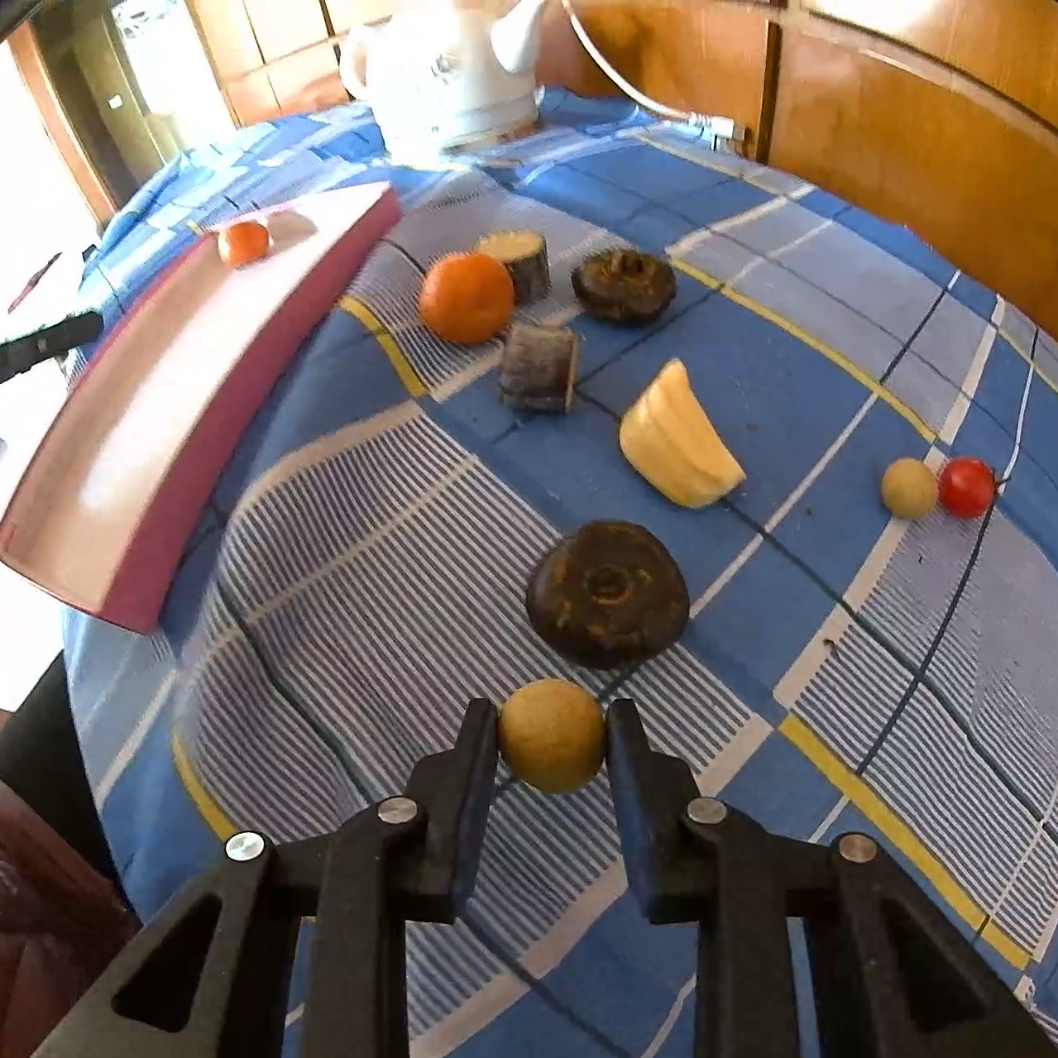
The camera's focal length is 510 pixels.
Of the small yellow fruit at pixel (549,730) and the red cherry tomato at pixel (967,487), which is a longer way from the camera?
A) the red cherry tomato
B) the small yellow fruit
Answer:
A
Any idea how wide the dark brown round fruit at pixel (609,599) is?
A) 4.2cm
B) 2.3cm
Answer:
A
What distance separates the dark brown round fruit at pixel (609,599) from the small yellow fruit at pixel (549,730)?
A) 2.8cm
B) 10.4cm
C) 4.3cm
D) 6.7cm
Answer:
C
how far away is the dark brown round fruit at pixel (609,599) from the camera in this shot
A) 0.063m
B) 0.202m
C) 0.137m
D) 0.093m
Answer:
C
